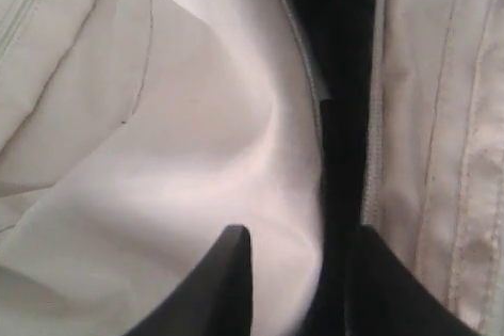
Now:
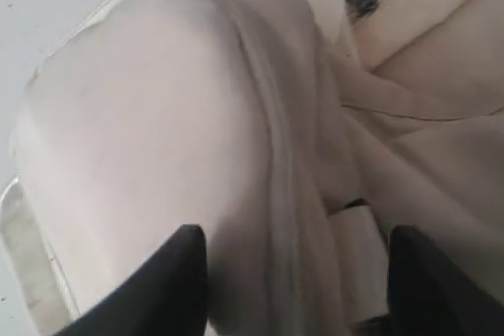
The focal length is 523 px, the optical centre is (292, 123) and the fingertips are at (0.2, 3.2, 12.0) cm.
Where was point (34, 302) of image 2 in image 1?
out of view
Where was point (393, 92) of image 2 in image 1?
out of view
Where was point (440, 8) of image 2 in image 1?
[22, 100]
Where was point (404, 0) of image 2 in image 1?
out of view
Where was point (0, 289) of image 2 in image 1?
out of view
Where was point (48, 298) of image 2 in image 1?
out of view
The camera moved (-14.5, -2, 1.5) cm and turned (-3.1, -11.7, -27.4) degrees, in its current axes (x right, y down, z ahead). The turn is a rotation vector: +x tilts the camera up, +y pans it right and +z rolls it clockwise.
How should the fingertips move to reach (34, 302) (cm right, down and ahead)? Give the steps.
In image 1: out of view, so can't triangulate
Estimated depth ≈ 30.4 cm
Right of the camera ≈ -14.8 cm
Down from the camera ≈ 10.2 cm
Offset = (right, down, depth) - fingertips = (-14.8, 10.2, 30.4) - (0.2, 3.2, 12.0) = (-15.0, 7.0, 18.4) cm
Would the fingertips close on that exact spot? no
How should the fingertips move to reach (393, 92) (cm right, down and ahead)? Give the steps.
In image 1: out of view, so can't triangulate
Estimated depth ≈ 26.9 cm
Right of the camera = (x - centre x) · depth / focal length = (393 - 292) · 26.9 / 523 = 5.2 cm
Down from the camera = (y - centre y) · depth / focal length = (92 - 123) · 26.9 / 523 = -1.6 cm
Offset = (right, down, depth) - fingertips = (5.2, -1.6, 26.9) - (0.2, 3.2, 12.0) = (5.0, -4.8, 14.9) cm
Would the fingertips close on that exact spot? no
